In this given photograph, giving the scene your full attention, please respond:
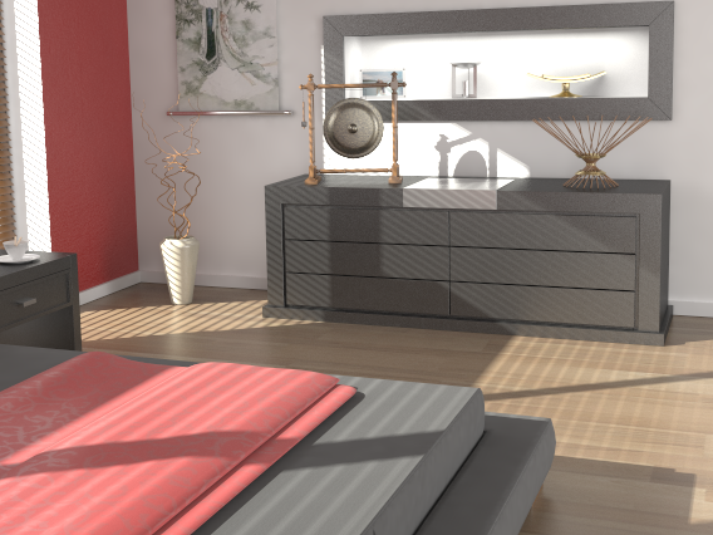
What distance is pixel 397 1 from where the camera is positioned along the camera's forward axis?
17.1ft

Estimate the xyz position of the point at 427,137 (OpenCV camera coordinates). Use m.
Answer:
(0.33, -0.62, 5.29)

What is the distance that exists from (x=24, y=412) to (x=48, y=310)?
5.31ft

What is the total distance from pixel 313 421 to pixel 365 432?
0.42 feet

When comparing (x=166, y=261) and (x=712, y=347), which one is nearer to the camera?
(x=712, y=347)

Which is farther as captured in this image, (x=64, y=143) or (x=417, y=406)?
(x=64, y=143)

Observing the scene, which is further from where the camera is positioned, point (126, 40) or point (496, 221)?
point (126, 40)

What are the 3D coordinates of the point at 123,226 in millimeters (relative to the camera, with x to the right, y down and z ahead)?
(-1223, -213, 5774)

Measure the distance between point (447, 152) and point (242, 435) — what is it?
3.03m

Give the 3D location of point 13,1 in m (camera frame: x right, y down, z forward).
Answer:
(-1.58, -1.22, 4.98)

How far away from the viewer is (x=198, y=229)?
5.78m

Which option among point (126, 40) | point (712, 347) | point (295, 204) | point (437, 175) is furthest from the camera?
point (126, 40)

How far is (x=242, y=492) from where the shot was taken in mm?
2267

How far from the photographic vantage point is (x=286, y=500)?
2.23m

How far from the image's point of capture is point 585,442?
3457 mm

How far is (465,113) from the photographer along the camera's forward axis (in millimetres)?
5193

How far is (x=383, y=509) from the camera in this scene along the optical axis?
2.19 m

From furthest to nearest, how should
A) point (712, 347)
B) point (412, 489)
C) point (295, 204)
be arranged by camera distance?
point (295, 204)
point (712, 347)
point (412, 489)

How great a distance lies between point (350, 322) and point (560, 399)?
4.34 ft

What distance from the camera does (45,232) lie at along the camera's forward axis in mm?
5153

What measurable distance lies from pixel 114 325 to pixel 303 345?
3.11 ft

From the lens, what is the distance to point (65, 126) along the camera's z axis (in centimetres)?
522

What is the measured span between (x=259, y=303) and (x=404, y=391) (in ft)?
8.31
